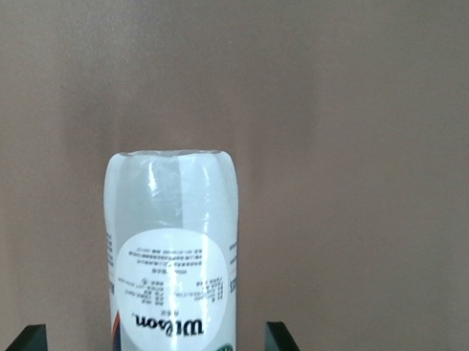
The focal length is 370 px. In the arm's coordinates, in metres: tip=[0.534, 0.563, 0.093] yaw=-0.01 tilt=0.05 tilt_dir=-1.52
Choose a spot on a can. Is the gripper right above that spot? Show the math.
Can: pixel (171, 308)
Going straight down, the gripper lands at: (155, 329)
Gap right in the image ≈ 0.007 m
Gap up in the image ≈ 0.013 m
Image right, in the arm's axes = (cos(yaw), sin(yaw)) = (cos(-0.01), sin(-0.01)) = (1.000, -0.010)
Image up, in the arm's axes = (-sin(yaw), cos(yaw)) = (0.010, 1.000)
Move = gap right × image right + gap up × image up = 0.007 × (1.000, -0.010) + 0.013 × (0.010, 1.000) = (0.007, 0.013) m
Target = tip + move = (0.534, 0.563) + (0.007, 0.013) = (0.541, 0.576) m
Distance to move = √(0.007² + 0.013²) = 0.015 m
Lined up (within 0.02 m)? 0.015 < 0.02, so yes
